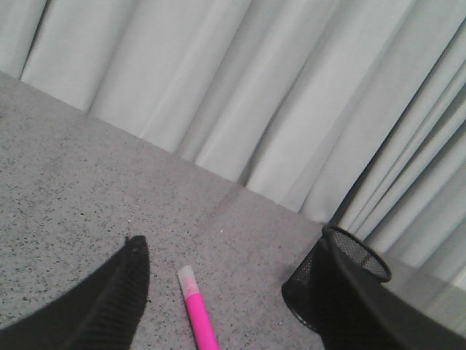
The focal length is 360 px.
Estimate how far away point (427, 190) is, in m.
0.785
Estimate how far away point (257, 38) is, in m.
0.597
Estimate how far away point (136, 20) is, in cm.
55.8
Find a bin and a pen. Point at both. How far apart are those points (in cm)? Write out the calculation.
Bin: pixel (327, 281), depth ≈ 11.0 cm
Pen: pixel (199, 318), depth ≈ 31.3 cm
Difference across the image ≈ 11.6 cm
Depth difference = 31.3 − 11.0 = 20.3 cm
Total distance = √(difference across the image² + depth difference²) = √(11.6² + 20.3²) = 23.4 cm
